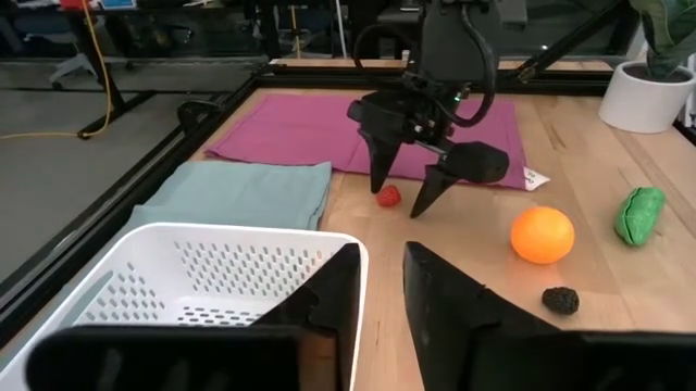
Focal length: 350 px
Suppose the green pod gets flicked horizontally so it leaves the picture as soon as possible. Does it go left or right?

right

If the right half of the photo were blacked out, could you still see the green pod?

no

